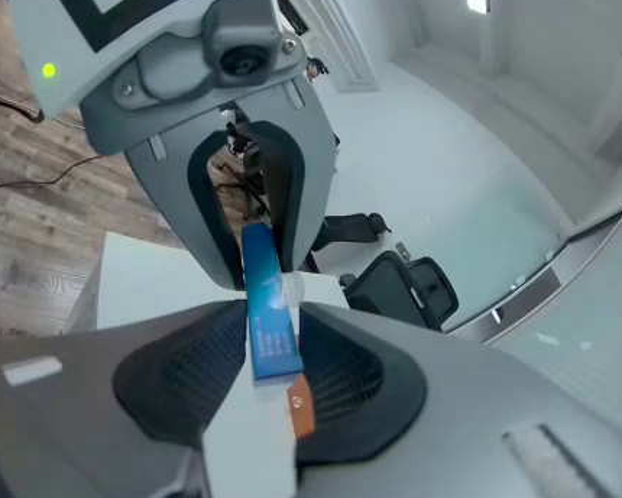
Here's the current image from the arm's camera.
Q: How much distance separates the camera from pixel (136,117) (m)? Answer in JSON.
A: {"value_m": 0.08}
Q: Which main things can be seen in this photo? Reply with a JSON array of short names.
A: ["gripper jaws", "held item", "office chairs", "floor", "cable", "wall", "white surface", "ceiling light"]
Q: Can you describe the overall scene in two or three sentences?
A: A wrist or gripper camera looks along grey jaws with dark pads, which are holding a slim rectangular item above a white surface. The view is tilted, showing a room with pale walls, a wood-look floor and dark office chairs. Another gripper-like device with a small camera faces in from the top of the picture.
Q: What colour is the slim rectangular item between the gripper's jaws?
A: The item is mostly blue.
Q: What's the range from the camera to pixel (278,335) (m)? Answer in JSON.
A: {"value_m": 0.09}
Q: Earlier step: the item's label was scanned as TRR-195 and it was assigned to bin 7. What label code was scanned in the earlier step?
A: TRR-195
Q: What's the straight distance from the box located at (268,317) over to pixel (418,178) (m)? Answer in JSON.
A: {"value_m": 2.49}
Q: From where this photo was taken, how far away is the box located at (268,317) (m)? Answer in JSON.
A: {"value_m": 0.09}
